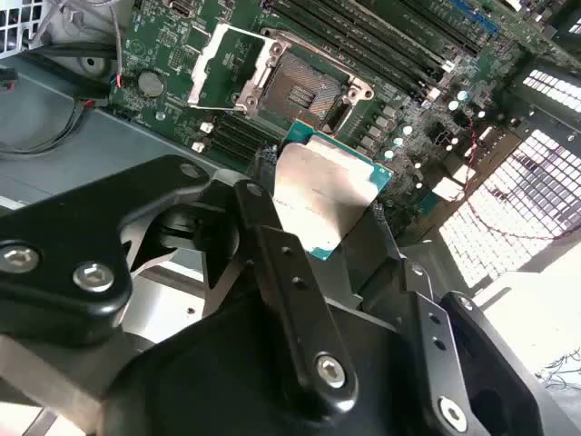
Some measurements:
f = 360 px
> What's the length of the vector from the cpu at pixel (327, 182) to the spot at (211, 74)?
189 mm
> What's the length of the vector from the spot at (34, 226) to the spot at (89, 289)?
19 mm
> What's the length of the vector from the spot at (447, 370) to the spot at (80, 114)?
290 mm
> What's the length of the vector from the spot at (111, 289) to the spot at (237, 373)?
27 mm
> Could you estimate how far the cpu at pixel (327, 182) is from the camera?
152 mm
